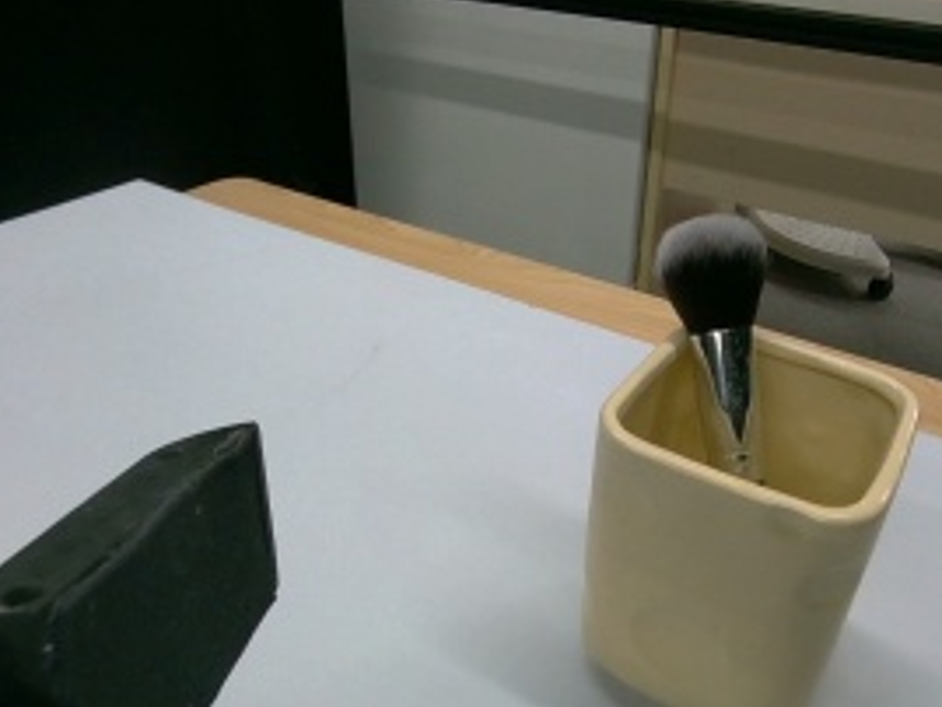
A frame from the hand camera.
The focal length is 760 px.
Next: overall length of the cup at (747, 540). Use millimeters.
126 mm
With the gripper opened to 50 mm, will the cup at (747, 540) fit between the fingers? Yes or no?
no
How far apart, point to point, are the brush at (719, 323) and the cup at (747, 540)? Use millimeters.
74 mm
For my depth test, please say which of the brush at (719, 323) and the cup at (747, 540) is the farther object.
the brush
